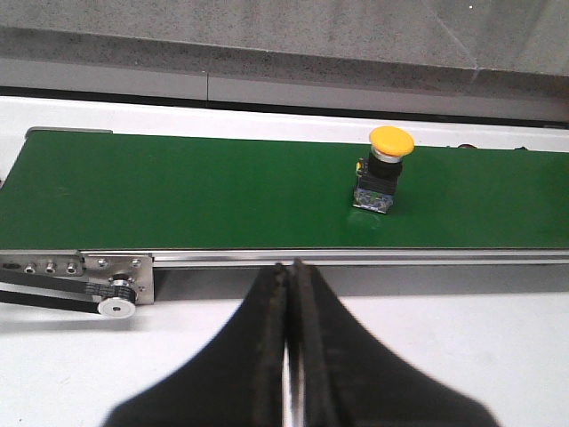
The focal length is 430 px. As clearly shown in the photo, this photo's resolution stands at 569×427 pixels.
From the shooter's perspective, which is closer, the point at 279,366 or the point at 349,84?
the point at 279,366

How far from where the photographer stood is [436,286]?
17.45 inches

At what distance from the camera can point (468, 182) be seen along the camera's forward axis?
18.02 inches

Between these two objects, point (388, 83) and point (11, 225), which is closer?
point (11, 225)

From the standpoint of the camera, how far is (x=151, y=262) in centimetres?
34.5

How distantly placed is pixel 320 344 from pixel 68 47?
56.6 cm

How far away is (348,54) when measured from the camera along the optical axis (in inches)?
23.08

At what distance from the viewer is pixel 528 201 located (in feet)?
1.474

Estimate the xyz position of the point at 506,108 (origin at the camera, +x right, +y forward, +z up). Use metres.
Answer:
(0.340, 0.677, 0.132)

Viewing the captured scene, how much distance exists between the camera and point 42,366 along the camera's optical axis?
333 millimetres

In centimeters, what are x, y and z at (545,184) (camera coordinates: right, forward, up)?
(28.1, 47.5, 1.0)

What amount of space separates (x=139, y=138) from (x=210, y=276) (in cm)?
15.5

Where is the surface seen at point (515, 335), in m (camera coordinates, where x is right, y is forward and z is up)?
(0.216, 0.413, -0.133)

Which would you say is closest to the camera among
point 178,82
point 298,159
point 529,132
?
point 298,159

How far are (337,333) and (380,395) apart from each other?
2.1cm

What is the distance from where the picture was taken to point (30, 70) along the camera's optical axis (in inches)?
21.89

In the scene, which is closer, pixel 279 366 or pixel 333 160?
pixel 279 366

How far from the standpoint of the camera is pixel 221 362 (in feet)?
0.233

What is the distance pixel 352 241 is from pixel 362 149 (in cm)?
13.5

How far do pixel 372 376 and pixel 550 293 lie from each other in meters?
0.477

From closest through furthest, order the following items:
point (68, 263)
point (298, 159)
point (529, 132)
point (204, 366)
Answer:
point (204, 366), point (68, 263), point (298, 159), point (529, 132)

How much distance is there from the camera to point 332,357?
0.238ft

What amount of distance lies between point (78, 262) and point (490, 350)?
14.14 inches
